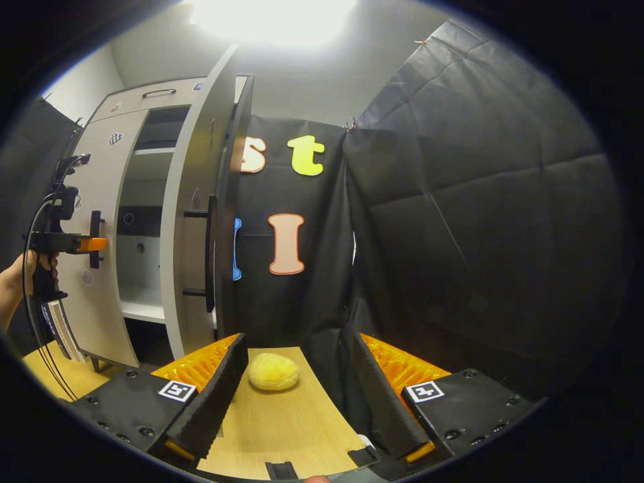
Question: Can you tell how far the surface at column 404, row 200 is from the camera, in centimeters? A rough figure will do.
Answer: Estimated at 21 cm.

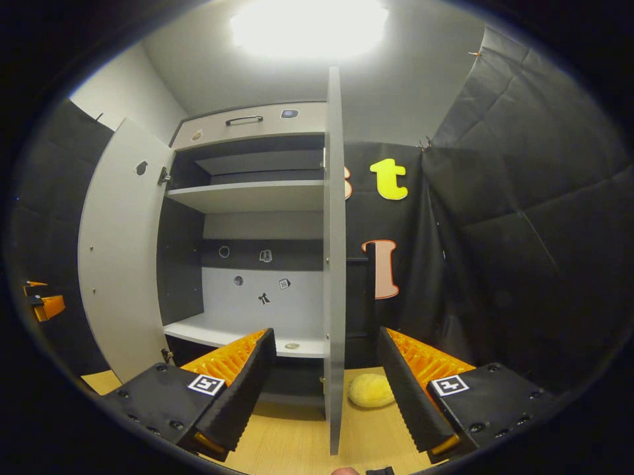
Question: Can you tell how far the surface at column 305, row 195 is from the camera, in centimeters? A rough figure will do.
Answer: Estimated at 18 cm.

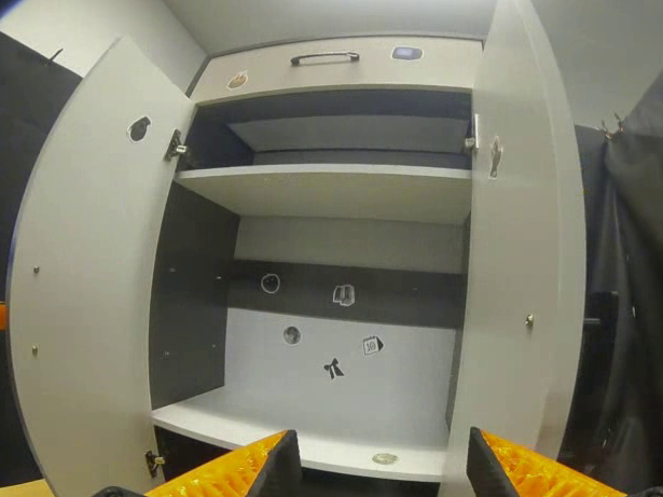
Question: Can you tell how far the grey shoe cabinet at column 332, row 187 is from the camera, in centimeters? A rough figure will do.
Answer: Estimated at 17 cm.

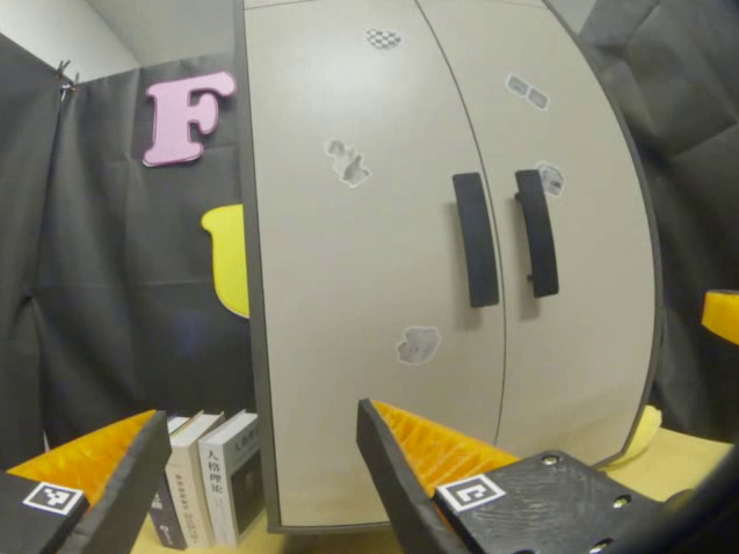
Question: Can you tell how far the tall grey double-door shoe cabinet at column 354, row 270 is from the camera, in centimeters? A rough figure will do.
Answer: Estimated at 40 cm.

